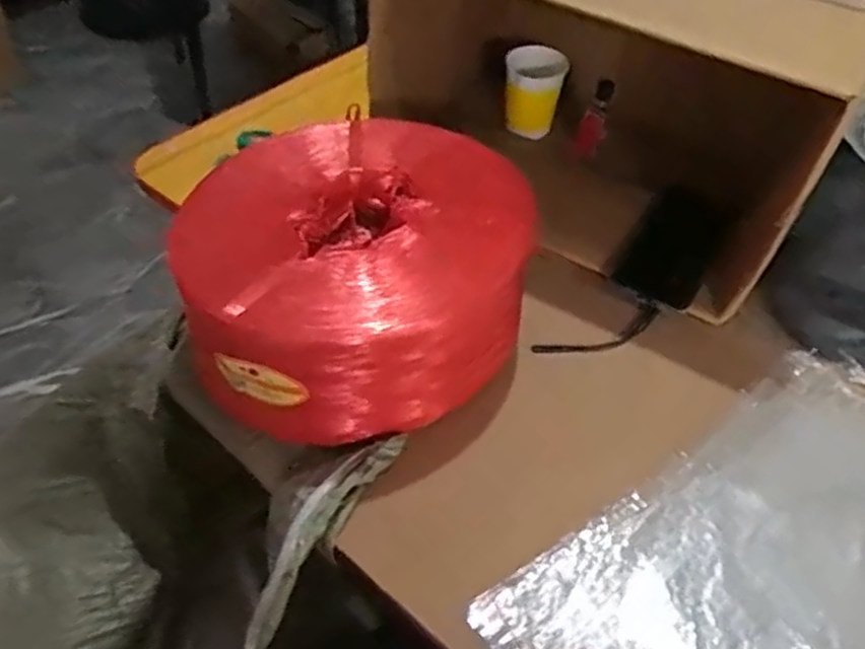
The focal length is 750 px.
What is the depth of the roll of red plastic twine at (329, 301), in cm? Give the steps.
Endpoints: (167, 248), (534, 248)
True span ≈ 30.7 cm
Span in pixels = 534 − 167 = 367 px
Distance from the camera = focal length × true span / span in pixels = 750 × 30.7 / 367 = 62.7 cm
